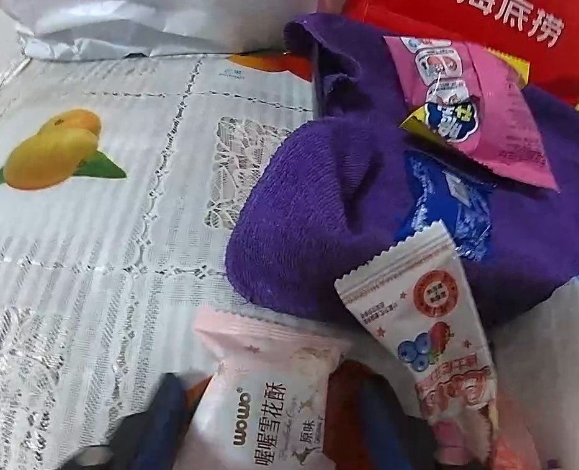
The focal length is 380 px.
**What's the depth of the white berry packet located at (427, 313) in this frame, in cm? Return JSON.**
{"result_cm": 10.4}

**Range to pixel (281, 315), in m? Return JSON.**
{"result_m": 0.136}

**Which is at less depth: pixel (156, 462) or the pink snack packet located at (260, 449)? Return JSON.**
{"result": "pixel (156, 462)"}

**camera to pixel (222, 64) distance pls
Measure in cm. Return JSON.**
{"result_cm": 24.0}

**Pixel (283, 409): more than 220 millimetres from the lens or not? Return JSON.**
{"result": false}

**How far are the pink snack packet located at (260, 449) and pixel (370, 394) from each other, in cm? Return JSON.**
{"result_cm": 3.9}

